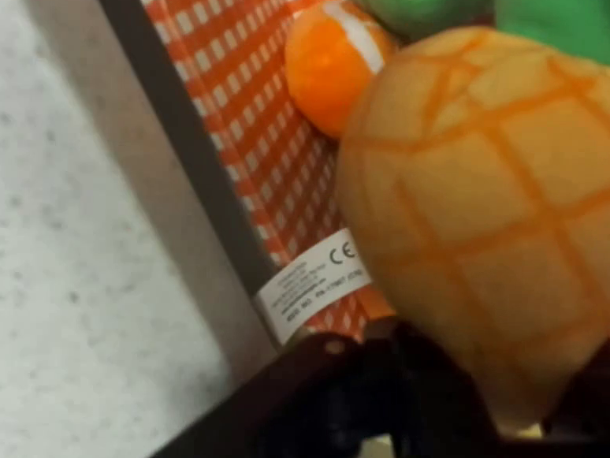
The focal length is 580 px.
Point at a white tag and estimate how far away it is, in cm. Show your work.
Location: (322, 276)
Opposite edges: (295, 259), (327, 305)
Size in the image = sqrt((327 - 295)**2 + (305 - 259)**2) = 56 px
True size ~ 1.6 cm
Distance = focal length * true size / size in the image = 580 * 1.6 / 56 = 16.6 cm
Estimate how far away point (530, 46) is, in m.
0.12
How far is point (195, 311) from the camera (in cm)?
11.2
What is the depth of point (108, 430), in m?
0.13
